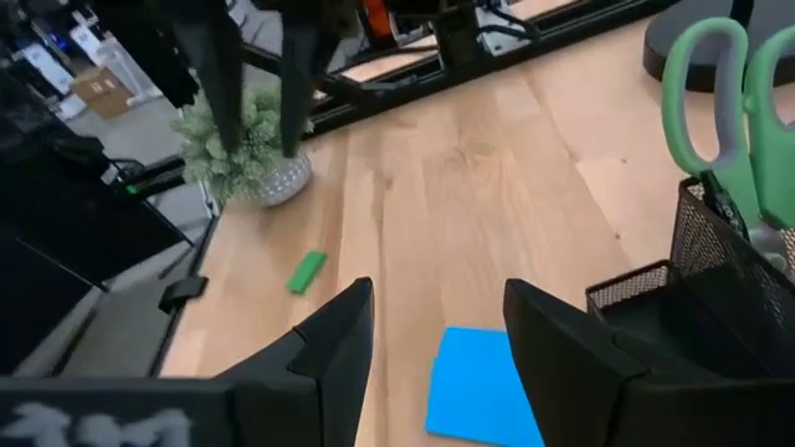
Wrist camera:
Query: Where is the green-handled scissors located at <754, 169> left-right relative to the gripper fingers, and how far? (Unit: centimetres) No need to be exact. Say it as you would aloud.
Result: right by fifteen centimetres
Query: How deep is the green-handled scissors located at <754, 169> relative to the fingertips, in the gripper's pointing direction? (Unit: centimetres) No need to be exact. Say it as you would aloud.
Result: nine centimetres
